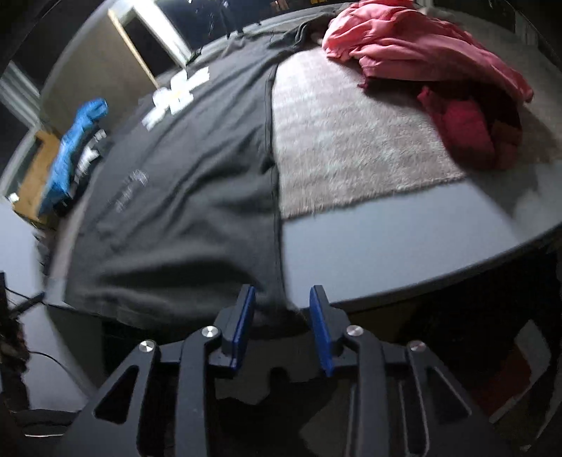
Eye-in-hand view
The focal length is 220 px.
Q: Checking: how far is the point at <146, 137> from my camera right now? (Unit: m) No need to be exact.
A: 0.30 meters
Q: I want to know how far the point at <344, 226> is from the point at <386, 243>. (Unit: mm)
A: 27 millimeters
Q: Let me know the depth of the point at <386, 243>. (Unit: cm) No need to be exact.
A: 11 centimeters
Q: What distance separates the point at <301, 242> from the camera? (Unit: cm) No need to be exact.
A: 13 centimeters
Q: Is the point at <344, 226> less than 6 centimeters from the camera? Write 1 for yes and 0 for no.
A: 0
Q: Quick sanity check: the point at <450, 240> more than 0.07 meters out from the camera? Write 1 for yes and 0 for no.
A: 1
